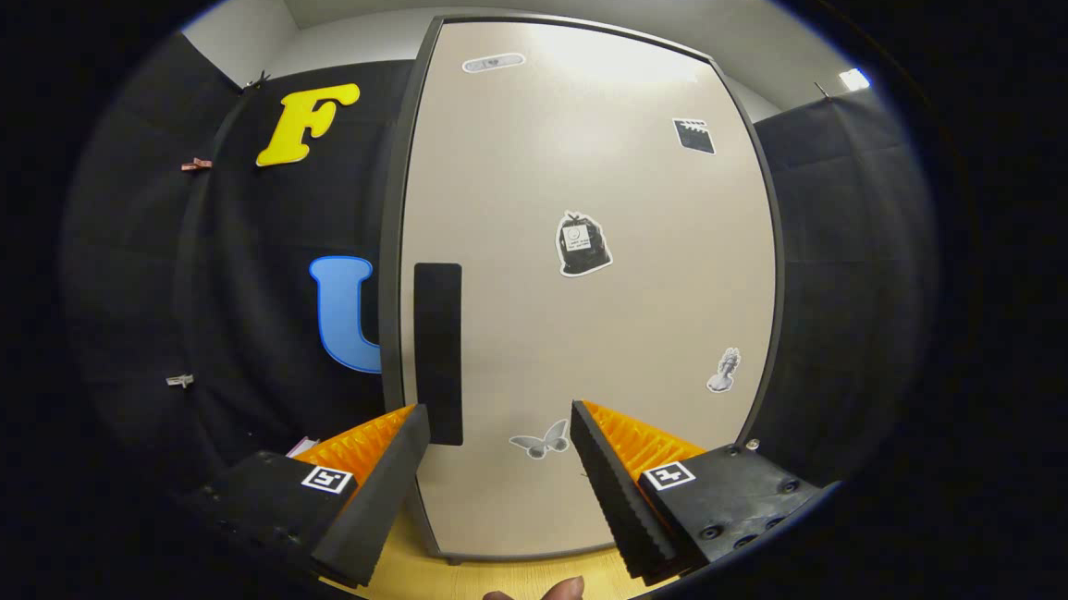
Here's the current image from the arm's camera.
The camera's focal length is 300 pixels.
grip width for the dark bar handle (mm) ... 31
